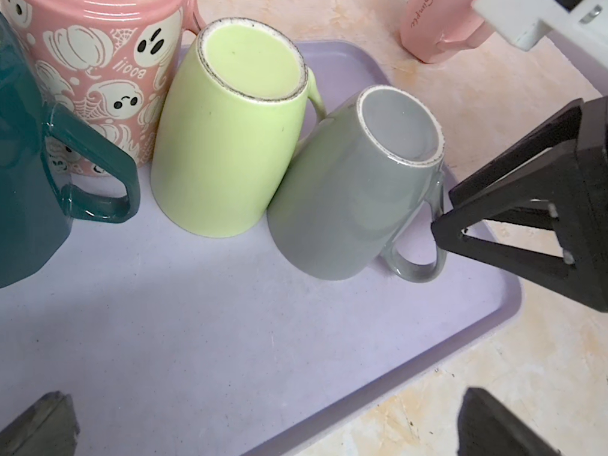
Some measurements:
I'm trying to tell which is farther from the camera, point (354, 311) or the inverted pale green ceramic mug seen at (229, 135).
Point (354, 311).
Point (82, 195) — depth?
~207mm.
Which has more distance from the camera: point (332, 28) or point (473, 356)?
Point (332, 28).
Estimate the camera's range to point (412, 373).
~258mm.
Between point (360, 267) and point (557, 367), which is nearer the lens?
Point (360, 267).
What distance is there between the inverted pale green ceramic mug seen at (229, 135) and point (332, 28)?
~285mm.
